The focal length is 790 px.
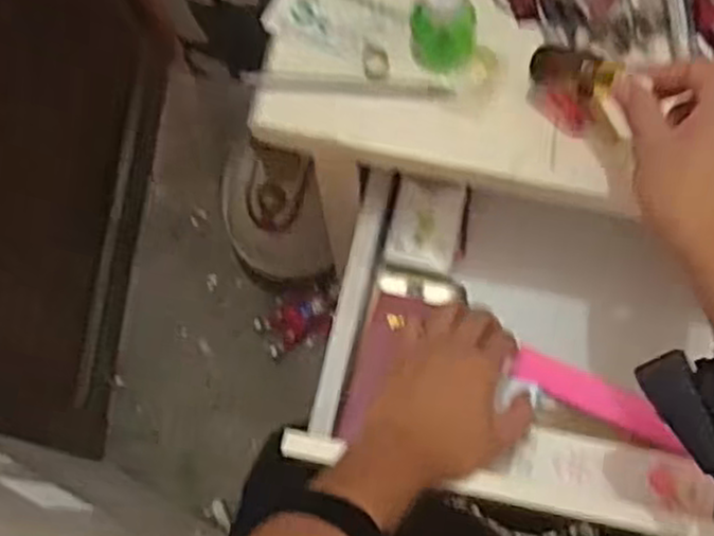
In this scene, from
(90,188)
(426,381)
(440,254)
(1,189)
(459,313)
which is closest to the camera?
(426,381)

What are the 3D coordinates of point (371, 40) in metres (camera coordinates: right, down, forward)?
(0.012, -0.152, 0.566)

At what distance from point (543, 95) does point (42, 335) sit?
81.8 centimetres

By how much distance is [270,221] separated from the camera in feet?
3.73

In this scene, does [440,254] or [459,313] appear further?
[440,254]

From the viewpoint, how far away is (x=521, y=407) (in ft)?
1.80

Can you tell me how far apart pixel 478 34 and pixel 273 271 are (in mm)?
741

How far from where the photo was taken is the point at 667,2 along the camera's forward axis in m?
0.55

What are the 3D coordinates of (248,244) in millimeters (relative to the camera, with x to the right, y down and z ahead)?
(-165, -30, 1258)

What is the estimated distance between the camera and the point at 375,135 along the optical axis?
544 mm

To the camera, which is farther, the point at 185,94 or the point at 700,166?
the point at 185,94

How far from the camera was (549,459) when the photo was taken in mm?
551

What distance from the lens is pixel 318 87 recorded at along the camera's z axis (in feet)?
1.80

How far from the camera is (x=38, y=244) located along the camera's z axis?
1.08 meters

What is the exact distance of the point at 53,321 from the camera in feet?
3.70

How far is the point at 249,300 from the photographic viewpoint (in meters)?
1.26

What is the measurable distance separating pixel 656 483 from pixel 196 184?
990mm

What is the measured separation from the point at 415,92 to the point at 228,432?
797 millimetres

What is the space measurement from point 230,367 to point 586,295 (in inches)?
28.62

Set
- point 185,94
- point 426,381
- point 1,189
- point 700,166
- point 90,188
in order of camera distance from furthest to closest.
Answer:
1. point 185,94
2. point 90,188
3. point 1,189
4. point 426,381
5. point 700,166

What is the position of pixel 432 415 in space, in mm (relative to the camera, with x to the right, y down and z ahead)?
(48, 95, 487)

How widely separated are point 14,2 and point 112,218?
316 mm

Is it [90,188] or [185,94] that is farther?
[185,94]
